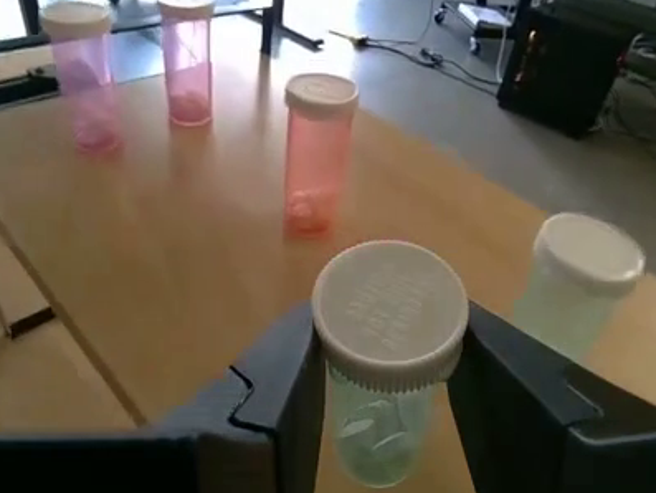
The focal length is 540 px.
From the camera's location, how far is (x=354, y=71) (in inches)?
106.38

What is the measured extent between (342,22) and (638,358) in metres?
3.275

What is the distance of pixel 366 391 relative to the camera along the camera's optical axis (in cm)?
8.9

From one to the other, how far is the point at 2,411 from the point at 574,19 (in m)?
2.567

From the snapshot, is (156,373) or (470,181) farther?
(470,181)

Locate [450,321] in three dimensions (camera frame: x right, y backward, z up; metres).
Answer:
(0.020, -0.086, -0.012)

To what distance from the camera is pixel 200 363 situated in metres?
0.171

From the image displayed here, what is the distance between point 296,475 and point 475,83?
2940 millimetres

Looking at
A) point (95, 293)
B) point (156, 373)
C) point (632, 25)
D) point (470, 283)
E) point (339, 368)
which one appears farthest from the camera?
point (632, 25)

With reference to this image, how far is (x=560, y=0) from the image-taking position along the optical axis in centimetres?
242.2

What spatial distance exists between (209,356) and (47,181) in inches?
4.60

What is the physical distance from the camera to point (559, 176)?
2185 mm

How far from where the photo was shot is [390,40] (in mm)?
3029

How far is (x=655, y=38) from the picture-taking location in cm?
238.0

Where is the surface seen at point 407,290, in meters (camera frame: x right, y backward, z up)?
(0.013, -0.090, -0.007)

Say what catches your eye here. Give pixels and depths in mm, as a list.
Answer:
- pale green bottle (382, 361): 82 mm
- salmon bottle (316, 153): 198 mm

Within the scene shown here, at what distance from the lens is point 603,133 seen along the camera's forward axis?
253.7 cm

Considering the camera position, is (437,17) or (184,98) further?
(437,17)
